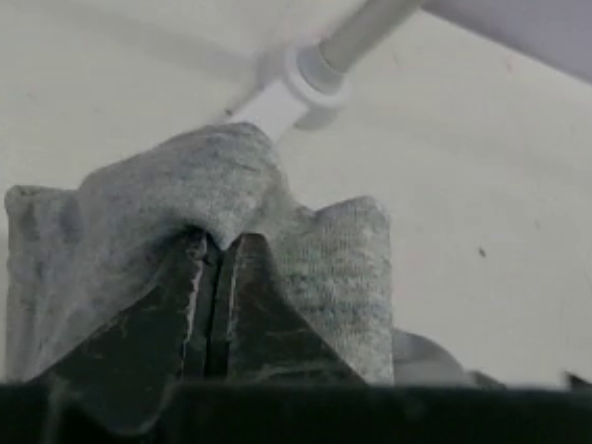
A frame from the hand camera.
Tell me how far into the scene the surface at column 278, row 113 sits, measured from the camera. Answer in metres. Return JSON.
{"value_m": 0.510}

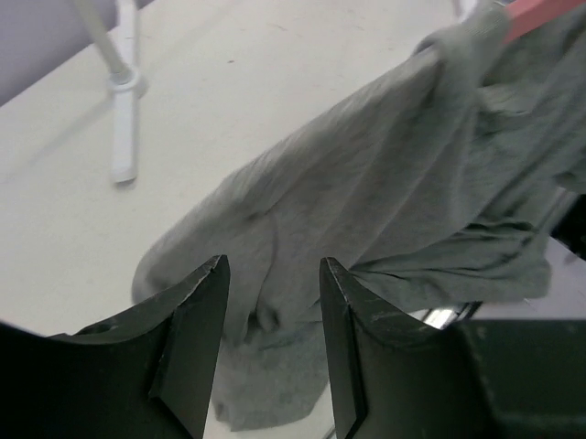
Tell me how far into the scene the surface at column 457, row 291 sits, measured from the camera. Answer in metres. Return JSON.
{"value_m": 0.428}

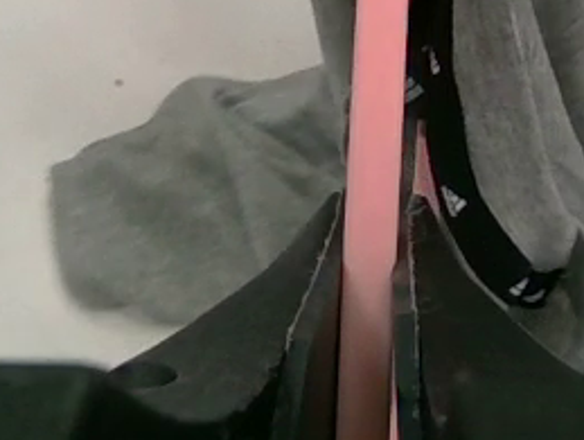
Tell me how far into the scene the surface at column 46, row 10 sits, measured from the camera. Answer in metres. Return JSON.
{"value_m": 0.639}

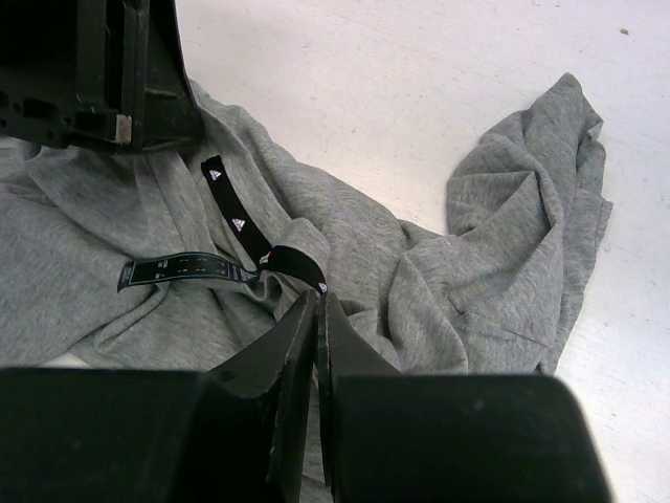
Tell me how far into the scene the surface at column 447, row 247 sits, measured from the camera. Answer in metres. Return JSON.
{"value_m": 0.211}

